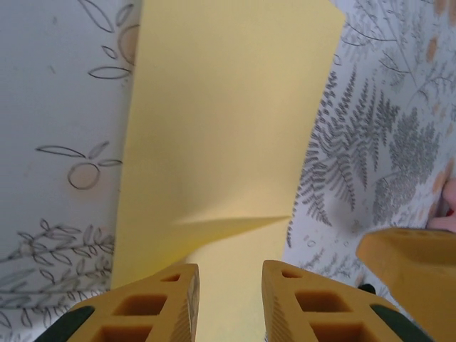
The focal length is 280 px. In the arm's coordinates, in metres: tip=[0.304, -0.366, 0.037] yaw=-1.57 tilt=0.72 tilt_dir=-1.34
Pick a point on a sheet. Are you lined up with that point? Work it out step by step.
Sheet: pixel (221, 128)
Going straight down, the gripper lands at: (188, 244)
Offset right in the picture ≈ 0.017 m
Offset up in the picture ≈ 0.044 m
Picture right, in the arm's axes = (cos(yaw), sin(yaw)) = (cos(-1.57), sin(-1.57)) = (0.001, -1.000)
Picture up, in the arm's axes = (-sin(yaw), cos(yaw)) = (1.000, 0.001)
Move = offset right * picture right + offset up * picture up = 0.017 * (0.001, -1.000) + 0.044 * (1.000, 0.001) = (0.044, -0.017) m
Target = tip + move = (0.304, -0.366) + (0.044, -0.017) = (0.348, -0.383) m
Length of the move = sqrt(0.044^2 + (-0.017)^2) = 0.047 m
Lined up (within 0.02 m)? 0.047 >= 0.02, so no
